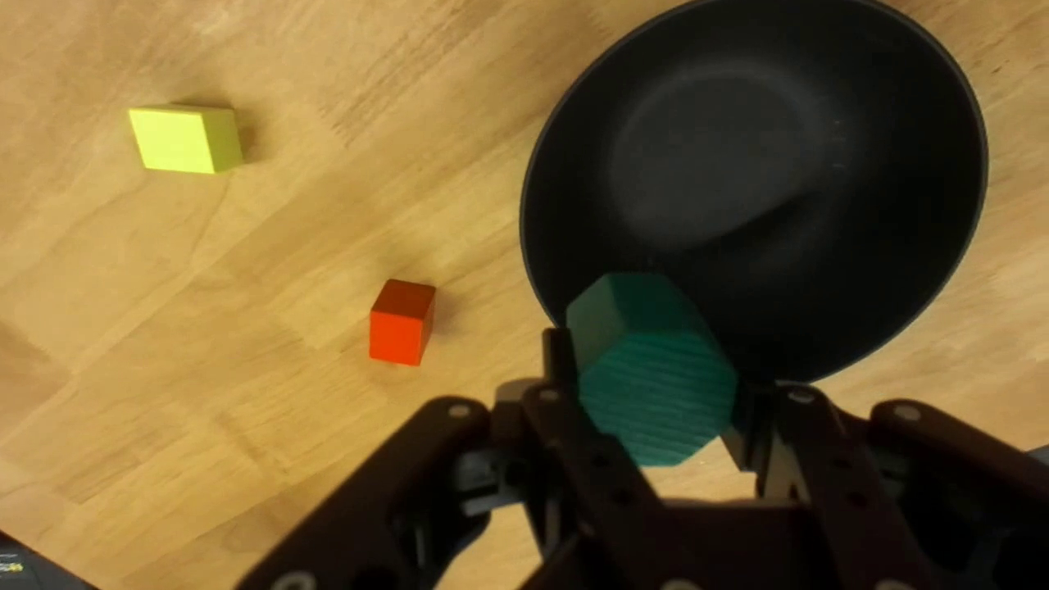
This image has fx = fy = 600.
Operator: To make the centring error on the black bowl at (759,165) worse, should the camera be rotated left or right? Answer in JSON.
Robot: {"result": "left"}
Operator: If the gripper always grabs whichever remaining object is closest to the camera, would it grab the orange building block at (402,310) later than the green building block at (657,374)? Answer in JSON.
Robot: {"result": "yes"}
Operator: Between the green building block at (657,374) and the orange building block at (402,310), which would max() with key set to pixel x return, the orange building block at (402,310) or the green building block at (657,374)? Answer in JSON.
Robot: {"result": "the green building block"}
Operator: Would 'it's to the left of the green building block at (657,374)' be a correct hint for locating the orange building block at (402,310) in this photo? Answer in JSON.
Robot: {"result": "yes"}
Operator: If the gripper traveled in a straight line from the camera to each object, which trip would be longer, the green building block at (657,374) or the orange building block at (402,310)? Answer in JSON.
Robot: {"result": "the orange building block"}
